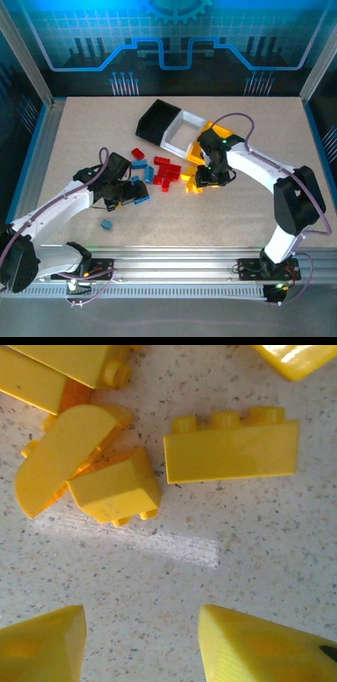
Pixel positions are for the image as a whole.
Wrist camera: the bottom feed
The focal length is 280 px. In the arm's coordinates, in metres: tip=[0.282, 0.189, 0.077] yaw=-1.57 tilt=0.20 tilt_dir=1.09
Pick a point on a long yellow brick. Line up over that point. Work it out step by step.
Long yellow brick: at (231, 450)
Going straight down, the gripper lands at: (161, 534)
Gap right in the picture ≈ 0.029 m
Gap up in the picture ≈ 0.052 m
Picture right, in the arm's axes = (cos(yaw), sin(yaw)) = (cos(-1.57), sin(-1.57)) = (0.001, -1.000)
Picture up, in the arm's axes = (-sin(yaw), cos(yaw)) = (1.000, 0.001)
Move = gap right · picture right + gap up · picture up = 0.029 · (0.001, -1.000) + 0.052 · (1.000, 0.001) = (0.052, -0.029) m
New position = tip + move = (0.282, 0.189) + (0.052, -0.029) = (0.334, 0.160) m
Distance to move = √(0.052² + (-0.029)²) = 0.060 m
Lined up already (within 0.02 m)? 0.060 ≥ 0.02, so no
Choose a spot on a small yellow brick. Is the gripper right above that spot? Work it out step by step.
Small yellow brick: at (115, 489)
Going straight down, the gripper lands at: (161, 534)
Gap right in the picture ≈ -0.016 m
Gap up in the picture ≈ 0.035 m
Picture right, in the arm's axes = (cos(yaw), sin(yaw)) = (cos(-1.57), sin(-1.57)) = (0.001, -1.000)
Picture up, in the arm's axes = (-sin(yaw), cos(yaw)) = (1.000, 0.001)
Move = gap right · picture right + gap up · picture up = -0.016 · (0.001, -1.000) + 0.035 · (1.000, 0.001) = (0.035, 0.016) m
New position = tip + move = (0.282, 0.189) + (0.035, 0.016) = (0.317, 0.205) m
Distance to move = √(0.035² + 0.016²) = 0.038 m
Lined up (within 0.02 m)? 0.038 ≥ 0.02, so no
